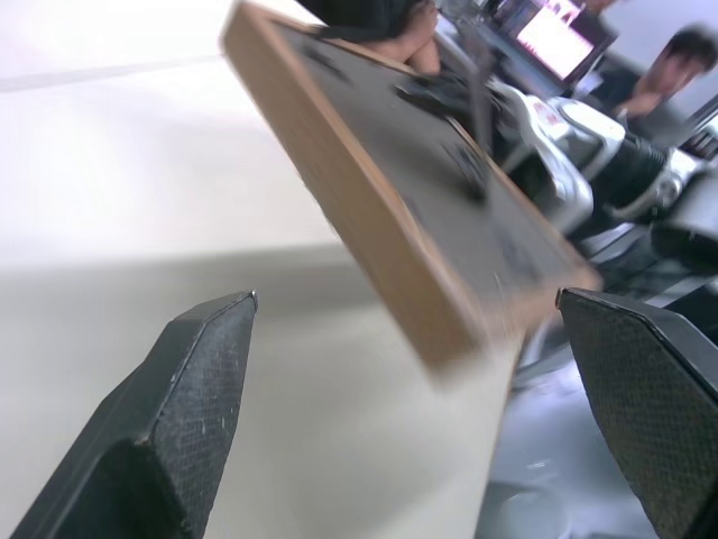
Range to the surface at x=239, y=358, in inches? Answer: That's 3.6 inches.
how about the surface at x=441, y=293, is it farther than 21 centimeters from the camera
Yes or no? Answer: No.
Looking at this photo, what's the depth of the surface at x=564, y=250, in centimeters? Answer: About 24.0 centimeters.
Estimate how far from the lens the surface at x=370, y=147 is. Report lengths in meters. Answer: Looks like 0.152 meters.
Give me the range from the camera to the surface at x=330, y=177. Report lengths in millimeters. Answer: About 144 millimeters from the camera.
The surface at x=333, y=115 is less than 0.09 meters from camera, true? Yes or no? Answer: No.
